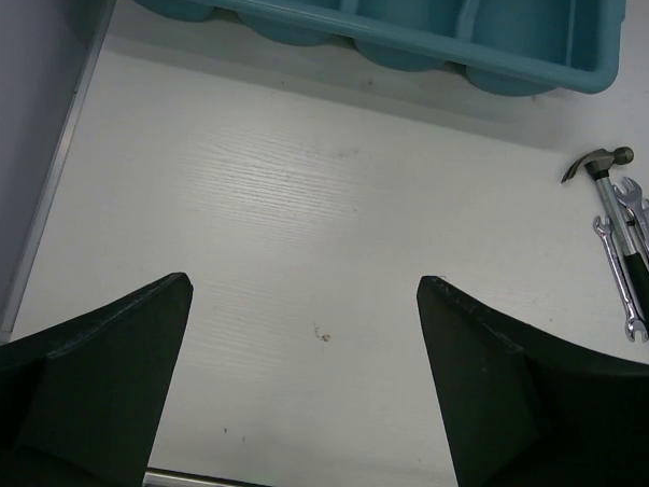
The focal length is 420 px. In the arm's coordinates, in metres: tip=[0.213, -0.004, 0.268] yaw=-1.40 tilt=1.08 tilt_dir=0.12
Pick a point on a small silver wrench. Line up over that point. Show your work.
Small silver wrench: at (633, 320)
Spot straight below the gripper: (288, 305)
Gap right in the picture ≈ 0.356 m
Gap up in the picture ≈ -0.013 m
Picture right, in the arm's axes = (cos(yaw), sin(yaw)) = (cos(-1.40), sin(-1.40)) = (0.170, -0.985)
Picture up, in the arm's axes = (-sin(yaw), cos(yaw)) = (0.985, 0.170)
Move = gap right × picture right + gap up × picture up = 0.356 × (0.170, -0.985) + (-0.013) × (0.985, 0.170) = (0.048, -0.353) m
Target = tip + move = (0.213, -0.004) + (0.048, -0.353) = (0.261, -0.357) m
Length of the move = √(0.048² + (-0.353)²) = 0.356 m
Lined up already (within 0.02 m)? 0.356 ≥ 0.02, so no
